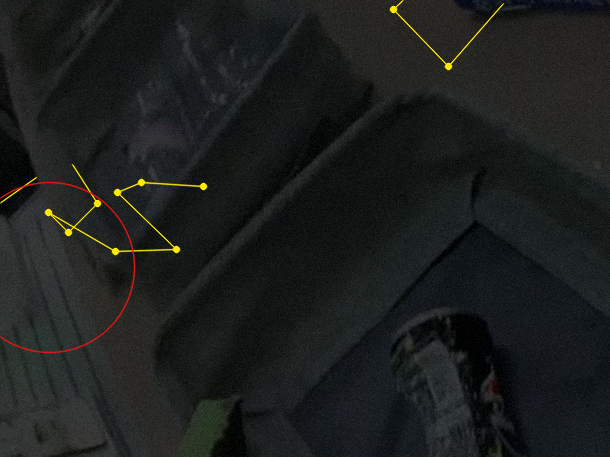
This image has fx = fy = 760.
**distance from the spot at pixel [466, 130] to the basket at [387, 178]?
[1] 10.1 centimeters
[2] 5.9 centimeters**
[2] 5.9 centimeters

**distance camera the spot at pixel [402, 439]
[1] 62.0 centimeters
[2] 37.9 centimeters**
[2] 37.9 centimeters

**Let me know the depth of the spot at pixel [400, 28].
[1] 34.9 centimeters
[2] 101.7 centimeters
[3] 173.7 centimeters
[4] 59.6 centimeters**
[4] 59.6 centimeters

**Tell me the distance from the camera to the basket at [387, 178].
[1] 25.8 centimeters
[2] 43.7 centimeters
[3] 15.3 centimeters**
[2] 43.7 centimeters

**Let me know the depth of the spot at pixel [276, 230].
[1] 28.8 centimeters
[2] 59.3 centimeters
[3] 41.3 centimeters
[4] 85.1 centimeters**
[3] 41.3 centimeters

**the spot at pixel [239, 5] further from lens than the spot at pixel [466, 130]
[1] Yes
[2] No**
[1] Yes

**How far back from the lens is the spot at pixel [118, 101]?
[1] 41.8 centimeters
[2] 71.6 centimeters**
[2] 71.6 centimeters

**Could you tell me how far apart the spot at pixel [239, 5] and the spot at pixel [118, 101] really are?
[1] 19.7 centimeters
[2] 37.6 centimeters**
[1] 19.7 centimeters

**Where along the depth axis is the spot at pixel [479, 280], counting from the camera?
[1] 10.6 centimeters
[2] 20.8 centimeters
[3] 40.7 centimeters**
[3] 40.7 centimeters

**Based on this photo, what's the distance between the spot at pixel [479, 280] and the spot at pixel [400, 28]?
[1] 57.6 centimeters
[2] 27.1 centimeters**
[2] 27.1 centimeters

